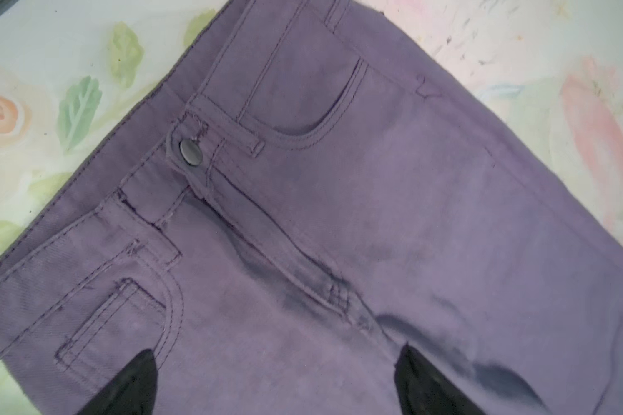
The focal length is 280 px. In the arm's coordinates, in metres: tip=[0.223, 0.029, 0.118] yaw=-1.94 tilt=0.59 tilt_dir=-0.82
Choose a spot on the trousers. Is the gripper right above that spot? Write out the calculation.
Trousers: at (309, 213)
Where the gripper would land: (229, 282)
Gap right in the image ~ 0.061 m
Gap up in the image ~ 0.046 m
Image right, in the arm's axes = (cos(yaw), sin(yaw)) = (cos(-1.94), sin(-1.94)) = (-0.361, -0.933)
Image up, in the arm's axes = (-sin(yaw), cos(yaw)) = (0.933, -0.361)
Move = gap right * image right + gap up * image up = 0.061 * (-0.361, -0.933) + 0.046 * (0.933, -0.361) = (0.021, -0.074) m
New position = tip + move = (0.223, 0.029) + (0.021, -0.074) = (0.244, -0.045) m
Length of the move = sqrt(0.021**2 + (-0.074)**2) = 0.077 m
Lined up (within 0.02 m)? 0.077 >= 0.02, so no
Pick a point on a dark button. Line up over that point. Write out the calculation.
Dark button: at (189, 149)
Where the gripper would land: (229, 282)
Gap right in the image ~ -0.028 m
Gap up in the image ~ 0.089 m
Image right, in the arm's axes = (cos(yaw), sin(yaw)) = (cos(-1.94), sin(-1.94)) = (-0.361, -0.933)
Image up, in the arm's axes = (-sin(yaw), cos(yaw)) = (0.933, -0.361)
Move = gap right * image right + gap up * image up = -0.028 * (-0.361, -0.933) + 0.089 * (0.933, -0.361) = (0.093, -0.006) m
New position = tip + move = (0.223, 0.029) + (0.093, -0.006) = (0.316, 0.023) m
Length of the move = sqrt(0.093**2 + (-0.006)**2) = 0.093 m
Lined up before the move (within 0.02 m)? 0.093 >= 0.02, so no
